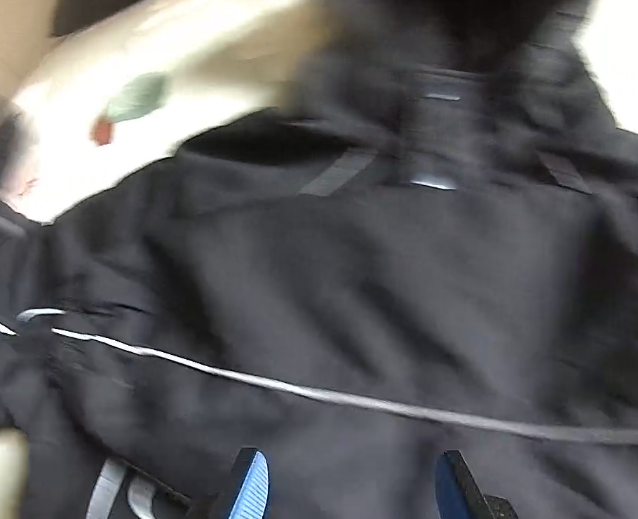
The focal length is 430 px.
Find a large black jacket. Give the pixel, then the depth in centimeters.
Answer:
(390,304), 22.3 centimeters

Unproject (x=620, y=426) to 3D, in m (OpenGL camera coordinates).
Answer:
(0.146, -0.074, -0.159)

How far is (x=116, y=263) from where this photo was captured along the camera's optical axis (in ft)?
0.959

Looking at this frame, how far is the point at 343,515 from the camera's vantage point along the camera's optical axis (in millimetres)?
171

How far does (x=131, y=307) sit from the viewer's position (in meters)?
0.271

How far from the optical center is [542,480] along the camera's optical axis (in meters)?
0.160

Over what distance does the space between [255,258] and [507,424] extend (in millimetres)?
168

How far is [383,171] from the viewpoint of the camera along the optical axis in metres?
0.255

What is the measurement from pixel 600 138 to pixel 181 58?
0.449m

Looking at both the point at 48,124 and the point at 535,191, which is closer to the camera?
the point at 535,191

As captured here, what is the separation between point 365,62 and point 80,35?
0.757 metres

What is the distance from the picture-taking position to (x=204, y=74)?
42.4 cm

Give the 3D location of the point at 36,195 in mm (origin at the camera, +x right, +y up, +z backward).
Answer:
(-347, 98, -447)

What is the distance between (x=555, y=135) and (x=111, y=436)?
326 millimetres

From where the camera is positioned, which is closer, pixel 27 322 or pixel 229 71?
pixel 27 322

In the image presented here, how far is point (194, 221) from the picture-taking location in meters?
0.278

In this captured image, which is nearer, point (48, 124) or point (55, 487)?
point (55, 487)

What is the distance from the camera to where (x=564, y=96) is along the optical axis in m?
0.228
